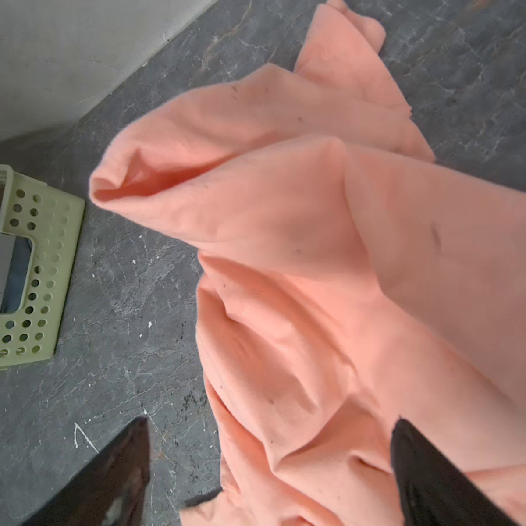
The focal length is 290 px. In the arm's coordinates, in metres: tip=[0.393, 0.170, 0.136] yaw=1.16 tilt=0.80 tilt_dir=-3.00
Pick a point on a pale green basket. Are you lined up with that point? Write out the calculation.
Pale green basket: pixel (13, 338)
Where the gripper would land if it went straight down: (354, 374)
Offset right in the picture ≈ -0.360 m
Offset up in the picture ≈ 0.019 m
Picture right, in the arm's axes = (cos(yaw), sin(yaw)) = (cos(1.16), sin(1.16)) = (0.399, 0.917)
Picture up, in the arm's axes = (-sin(yaw), cos(yaw)) = (-0.917, 0.399)
Move = offset right × picture right + offset up × picture up = -0.360 × (0.399, 0.917) + 0.019 × (-0.917, 0.399) = (-0.161, -0.323) m
Goal = tip + move = (0.393, 0.170) + (-0.161, -0.323) = (0.232, -0.153) m
Distance to move = √((-0.161)² + (-0.323)²) = 0.361 m
Lined up (within 0.02 m)? 0.361 ≥ 0.02, so no
